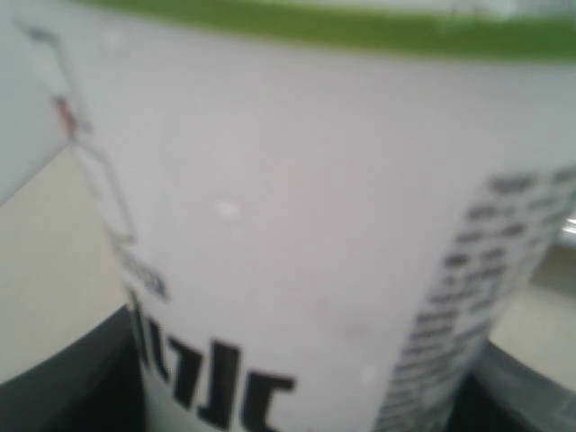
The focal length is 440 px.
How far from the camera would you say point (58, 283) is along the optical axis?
0.787 feet

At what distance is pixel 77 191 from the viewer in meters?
0.300

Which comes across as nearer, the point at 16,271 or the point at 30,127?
the point at 16,271

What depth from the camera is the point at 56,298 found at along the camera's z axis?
232 mm

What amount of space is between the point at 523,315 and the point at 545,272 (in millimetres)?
21

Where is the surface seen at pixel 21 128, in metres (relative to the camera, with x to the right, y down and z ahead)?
(-0.188, -0.048, 0.318)

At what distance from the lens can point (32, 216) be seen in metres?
0.294

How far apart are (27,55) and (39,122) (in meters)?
0.047

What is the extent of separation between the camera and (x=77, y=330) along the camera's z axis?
0.212 m

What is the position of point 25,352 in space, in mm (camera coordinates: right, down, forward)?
(-123, 74, 212)

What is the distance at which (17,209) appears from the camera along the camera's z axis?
306 millimetres

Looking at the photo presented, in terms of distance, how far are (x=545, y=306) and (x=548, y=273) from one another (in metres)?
0.014

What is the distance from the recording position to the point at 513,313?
0.514 feet

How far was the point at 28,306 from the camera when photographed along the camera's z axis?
0.234m

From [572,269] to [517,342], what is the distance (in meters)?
0.036

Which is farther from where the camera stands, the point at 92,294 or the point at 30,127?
the point at 30,127
